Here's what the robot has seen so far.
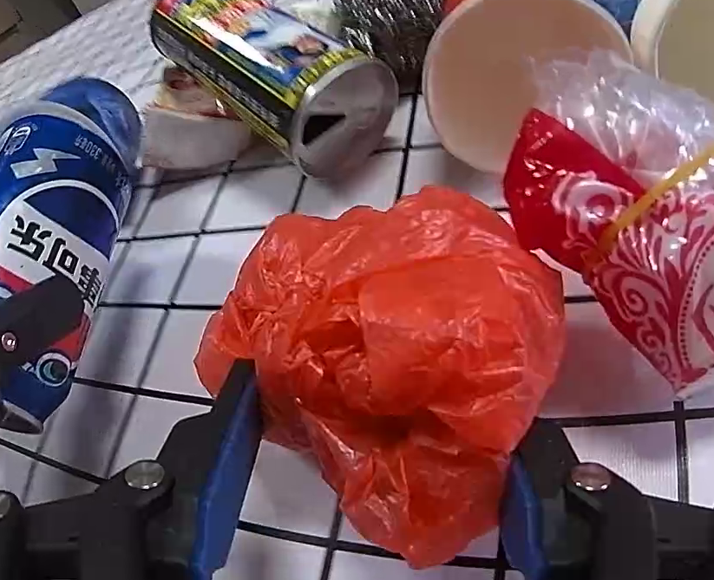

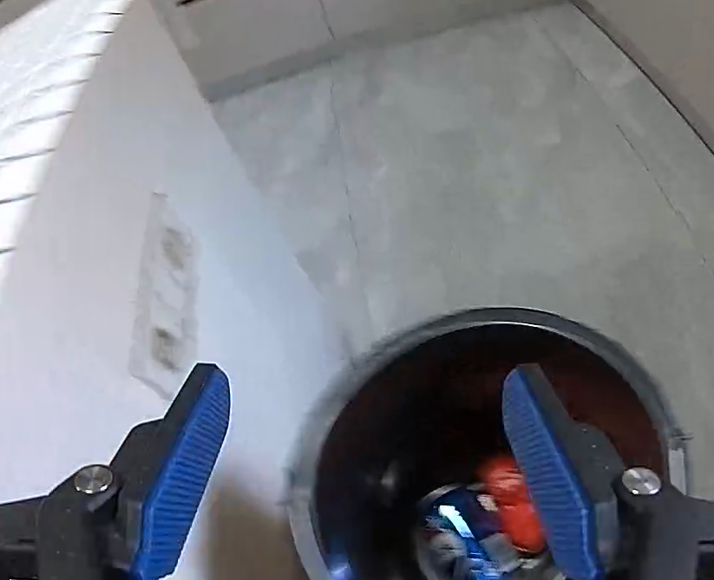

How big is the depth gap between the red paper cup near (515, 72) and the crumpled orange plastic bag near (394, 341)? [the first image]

about 58mm

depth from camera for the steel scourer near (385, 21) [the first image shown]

about 209mm

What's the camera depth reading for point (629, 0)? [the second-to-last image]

about 146mm

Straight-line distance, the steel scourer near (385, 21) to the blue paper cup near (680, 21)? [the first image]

about 125mm

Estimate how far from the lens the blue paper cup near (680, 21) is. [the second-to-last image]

about 132mm

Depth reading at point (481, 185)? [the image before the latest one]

about 184mm

